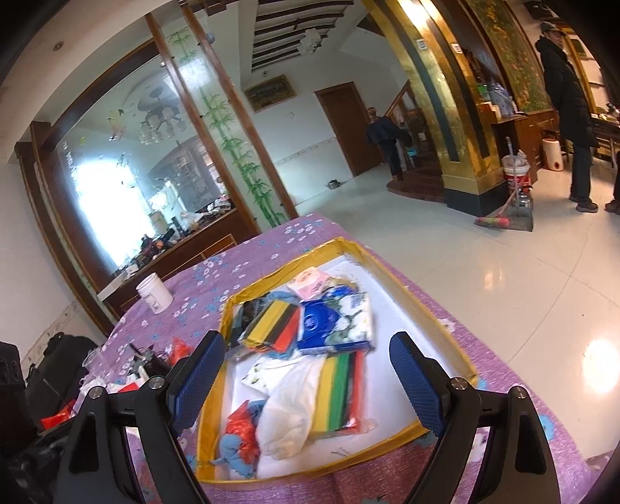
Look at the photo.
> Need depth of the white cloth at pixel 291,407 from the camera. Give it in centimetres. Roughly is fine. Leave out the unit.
17
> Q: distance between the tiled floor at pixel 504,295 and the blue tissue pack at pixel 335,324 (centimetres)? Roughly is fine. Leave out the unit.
128
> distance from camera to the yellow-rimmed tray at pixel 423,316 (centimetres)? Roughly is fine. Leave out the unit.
19
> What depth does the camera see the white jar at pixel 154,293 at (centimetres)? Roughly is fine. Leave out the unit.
62
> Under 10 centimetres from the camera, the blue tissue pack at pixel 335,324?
no
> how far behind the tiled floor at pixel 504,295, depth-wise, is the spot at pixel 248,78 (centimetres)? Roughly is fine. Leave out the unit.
254
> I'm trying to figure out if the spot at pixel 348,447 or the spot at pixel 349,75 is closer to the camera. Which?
spot at pixel 348,447
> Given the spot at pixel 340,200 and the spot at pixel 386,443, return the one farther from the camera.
spot at pixel 340,200
